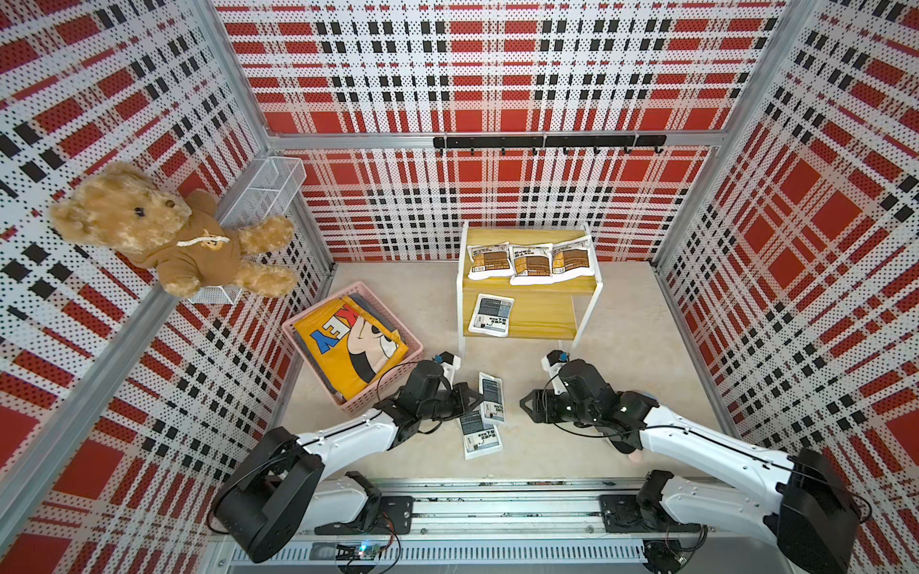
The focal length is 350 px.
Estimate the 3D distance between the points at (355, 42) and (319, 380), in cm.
78.2
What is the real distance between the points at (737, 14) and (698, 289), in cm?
67.8
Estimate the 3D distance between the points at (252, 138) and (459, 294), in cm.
68.1
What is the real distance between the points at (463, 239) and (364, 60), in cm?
46.0
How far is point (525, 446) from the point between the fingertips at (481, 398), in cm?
15.0
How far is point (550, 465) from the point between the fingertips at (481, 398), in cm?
22.1
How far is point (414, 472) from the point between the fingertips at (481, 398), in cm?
22.6
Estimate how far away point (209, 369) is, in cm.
73.3
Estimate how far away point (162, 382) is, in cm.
62.4
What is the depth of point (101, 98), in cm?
53.3
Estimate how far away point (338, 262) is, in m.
1.27
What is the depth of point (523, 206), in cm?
112.9
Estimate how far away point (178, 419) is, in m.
0.66
